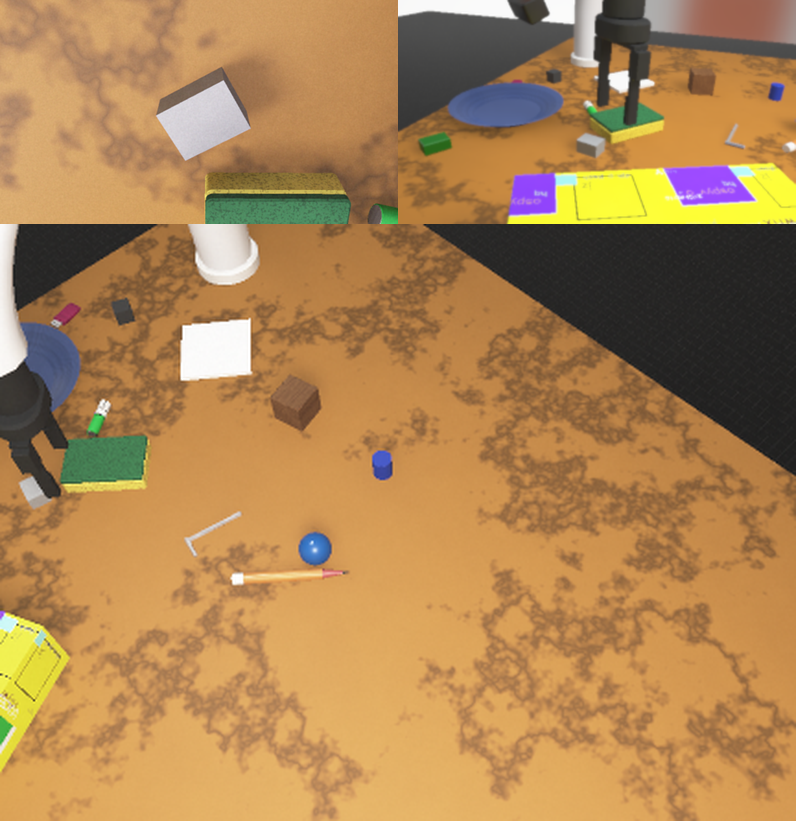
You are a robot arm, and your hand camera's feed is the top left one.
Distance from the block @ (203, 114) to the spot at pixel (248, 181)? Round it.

4 centimetres

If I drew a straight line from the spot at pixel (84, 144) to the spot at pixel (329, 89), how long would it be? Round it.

12 centimetres

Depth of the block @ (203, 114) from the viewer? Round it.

18 centimetres

